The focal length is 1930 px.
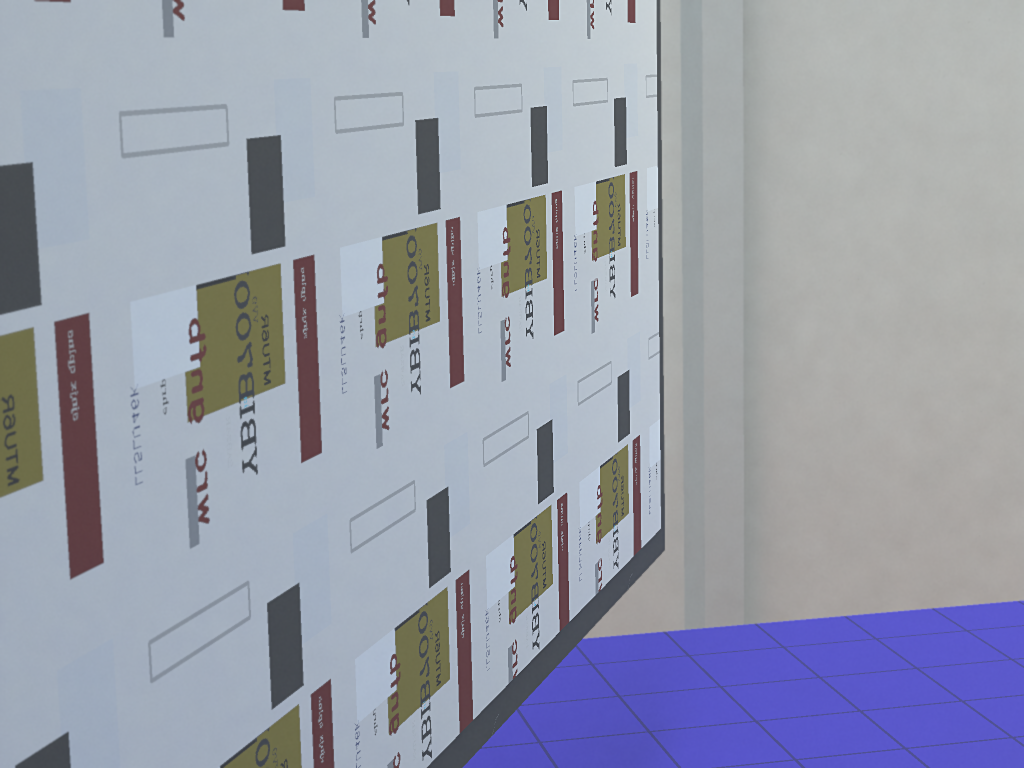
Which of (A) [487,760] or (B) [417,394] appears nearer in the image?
(B) [417,394]

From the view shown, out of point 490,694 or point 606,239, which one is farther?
point 606,239

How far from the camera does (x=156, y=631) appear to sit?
0.361m

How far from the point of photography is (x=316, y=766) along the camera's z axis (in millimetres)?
436

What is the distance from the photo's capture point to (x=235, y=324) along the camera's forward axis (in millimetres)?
389

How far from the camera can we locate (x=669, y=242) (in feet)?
9.720

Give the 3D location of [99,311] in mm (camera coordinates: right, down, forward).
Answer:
(-72, -13, 338)

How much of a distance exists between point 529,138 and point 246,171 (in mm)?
194

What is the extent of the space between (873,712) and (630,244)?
0.269m

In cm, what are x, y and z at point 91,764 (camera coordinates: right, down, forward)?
(-7.4, 6.7, 34.0)

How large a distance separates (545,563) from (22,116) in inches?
12.63

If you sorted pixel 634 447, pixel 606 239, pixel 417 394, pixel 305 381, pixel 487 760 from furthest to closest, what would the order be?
pixel 487 760, pixel 634 447, pixel 606 239, pixel 417 394, pixel 305 381

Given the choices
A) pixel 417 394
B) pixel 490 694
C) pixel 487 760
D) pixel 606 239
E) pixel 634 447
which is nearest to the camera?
pixel 417 394

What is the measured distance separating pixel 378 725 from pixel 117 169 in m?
0.181

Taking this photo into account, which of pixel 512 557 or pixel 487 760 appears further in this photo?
pixel 487 760

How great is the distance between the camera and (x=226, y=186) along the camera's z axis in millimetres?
383

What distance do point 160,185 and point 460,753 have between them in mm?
229

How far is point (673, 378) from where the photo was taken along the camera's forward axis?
2996 mm

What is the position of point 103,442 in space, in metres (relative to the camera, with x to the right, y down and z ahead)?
(-0.072, 0.010, 0.340)

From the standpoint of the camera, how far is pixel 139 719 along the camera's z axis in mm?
356

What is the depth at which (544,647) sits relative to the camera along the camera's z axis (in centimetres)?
60.7

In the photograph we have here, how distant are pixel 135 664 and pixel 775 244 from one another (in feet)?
8.479

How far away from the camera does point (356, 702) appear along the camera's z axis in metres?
0.457
